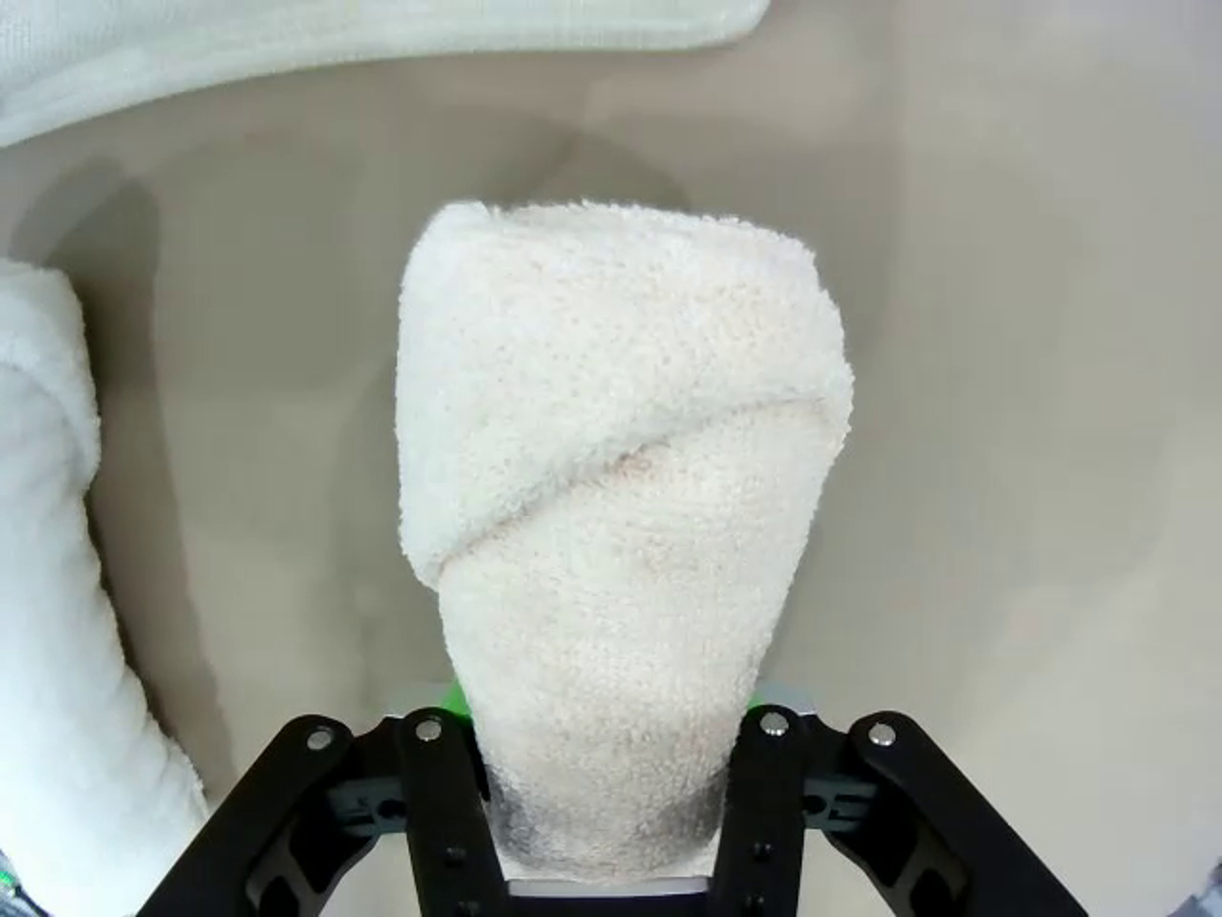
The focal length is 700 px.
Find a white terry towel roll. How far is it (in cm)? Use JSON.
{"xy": [625, 392], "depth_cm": 8.6}
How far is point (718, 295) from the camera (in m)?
0.09
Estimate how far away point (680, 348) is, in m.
0.09
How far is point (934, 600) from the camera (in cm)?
17.2
